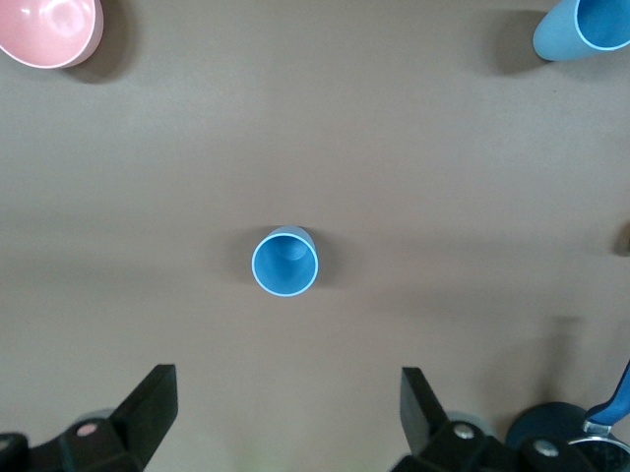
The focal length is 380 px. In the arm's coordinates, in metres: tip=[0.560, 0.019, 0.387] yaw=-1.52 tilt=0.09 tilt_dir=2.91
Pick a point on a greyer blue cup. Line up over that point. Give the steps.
Greyer blue cup: at (285, 265)
Spot straight below the gripper: (313, 224)
Offset right in the image ≈ -0.040 m
Offset up in the image ≈ -0.055 m
Image right, in the arm's axes = (cos(yaw), sin(yaw)) = (cos(-1.52), sin(-1.52)) = (0.051, -0.999)
Image up, in the arm's axes = (-sin(yaw), cos(yaw)) = (0.999, 0.051)
Move = offset right × image right + offset up × image up = -0.040 × (0.051, -0.999) + (-0.055) × (0.999, 0.051) = (-0.057, 0.037) m
New position = tip + move = (0.560, 0.019) + (-0.057, 0.037) = (0.503, 0.056) m
Distance to move = √((-0.057)² + 0.037²) = 0.068 m
Lined up to begin with (within 0.02 m)? 0.068 ≥ 0.02, so no
